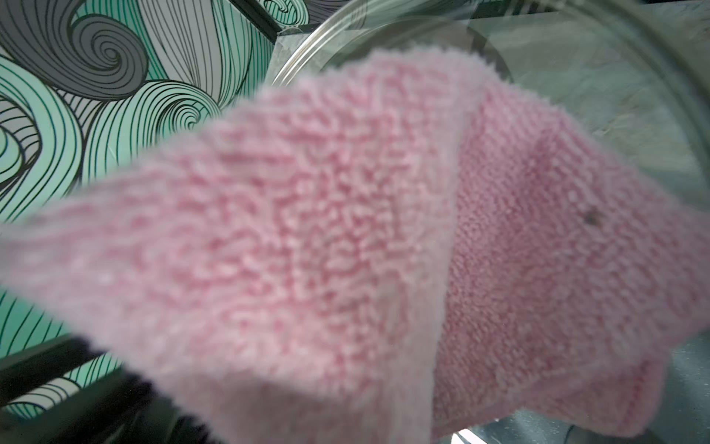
Operator: is the point at (100,406) nearer to camera compared to the point at (174,108)
Return a boolean.
Robot: True
Operator: Could you tell me how far apart the point at (100,406) and the point at (475,102) really are in inches? Digits only.
Robot: 4.4
Operator: Give me the depth of the point at (475,102). Give it in inches. Digits only.
Robot: 2.2
Operator: Let me know the depth of the point at (596,62). Give it in inches. Digits only.
Robot: 12.3
Operator: Tell me how far into the scene the point at (154,33) sits, measured from the camera. Give it in inches. Digits only.
Robot: 17.6
